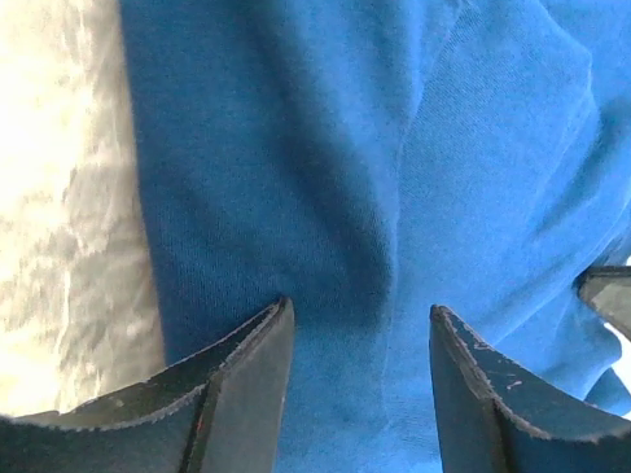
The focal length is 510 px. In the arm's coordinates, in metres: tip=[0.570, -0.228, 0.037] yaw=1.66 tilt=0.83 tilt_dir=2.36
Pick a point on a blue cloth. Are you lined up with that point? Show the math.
Blue cloth: pixel (390, 127)
Where the gripper would land if it went straight down: (359, 313)
Offset right in the image ≈ 0.012 m
Offset up in the image ≈ 0.052 m
Image right, in the arm's axes = (cos(yaw), sin(yaw)) = (cos(1.66), sin(1.66)) = (-0.089, 0.996)
Image up, in the arm's axes = (-sin(yaw), cos(yaw)) = (-0.996, -0.089)
Move = offset right × image right + offset up × image up = 0.012 × (-0.089, 0.996) + 0.052 × (-0.996, -0.089) = (-0.053, 0.007) m
New position = tip + move = (0.570, -0.228) + (-0.053, 0.007) = (0.517, -0.221) m
Distance to move = √((-0.053)² + 0.007²) = 0.053 m
Lined up (within 0.02 m)? 0.053 ≥ 0.02, so no
